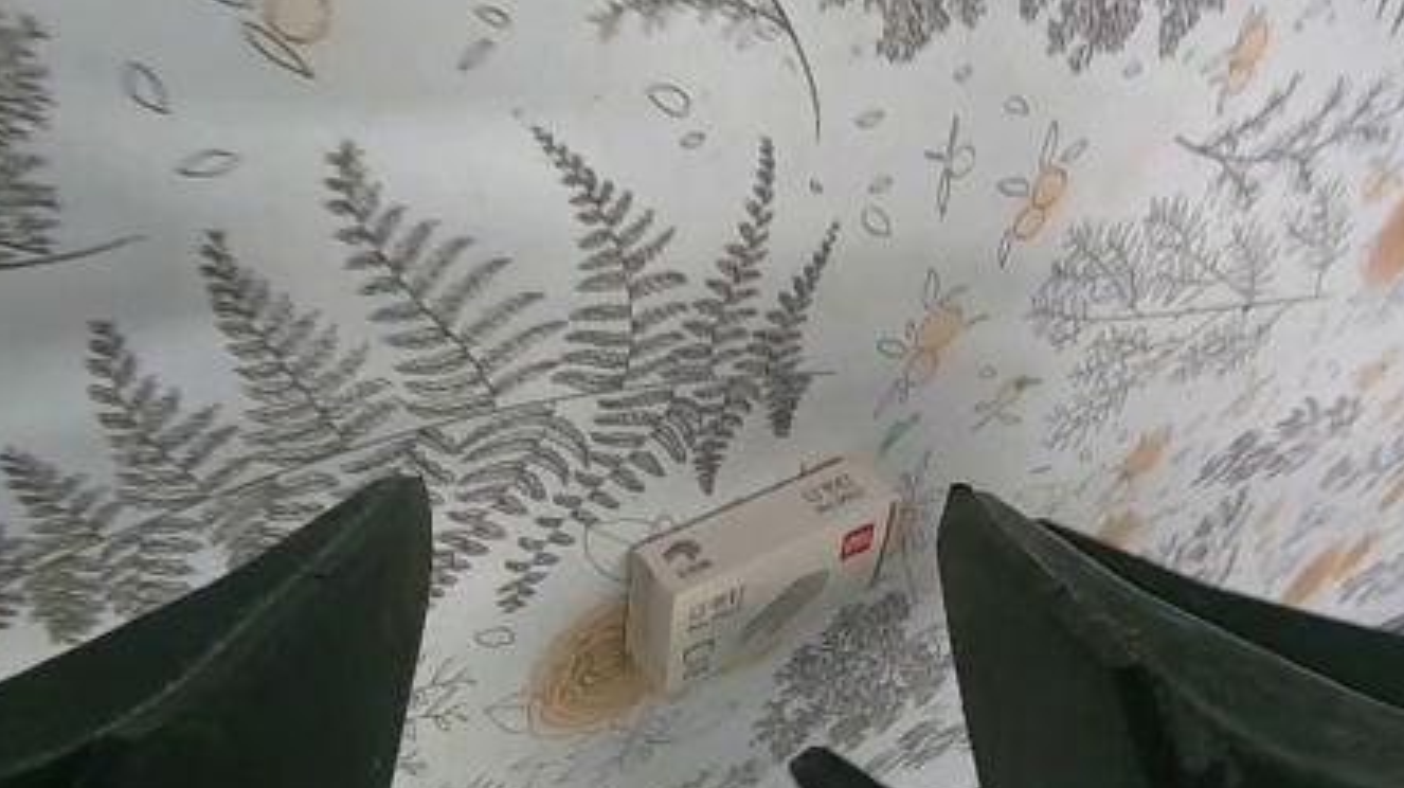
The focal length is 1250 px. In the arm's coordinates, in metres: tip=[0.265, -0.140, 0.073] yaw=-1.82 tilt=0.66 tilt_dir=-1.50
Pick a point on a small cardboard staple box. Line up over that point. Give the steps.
Small cardboard staple box: pixel (760, 570)
Going straight down, the gripper lands at: (464, 288)
Gap right in the picture ≈ 0.047 m
Gap up in the picture ≈ -0.079 m
Picture right, in the arm's axes = (cos(yaw), sin(yaw)) = (cos(-1.82), sin(-1.82)) = (-0.247, -0.969)
Picture up, in the arm's axes = (-sin(yaw), cos(yaw)) = (0.969, -0.247)
Move = gap right × picture right + gap up × picture up = 0.047 × (-0.247, -0.969) + (-0.079) × (0.969, -0.247) = (-0.088, -0.026) m
New position = tip + move = (0.265, -0.140) + (-0.088, -0.026) = (0.177, -0.166) m
Length of the move = √((-0.088)² + (-0.026)²) = 0.092 m
Lined up before moving (within 0.02 m)? 0.092 ≥ 0.02, so no
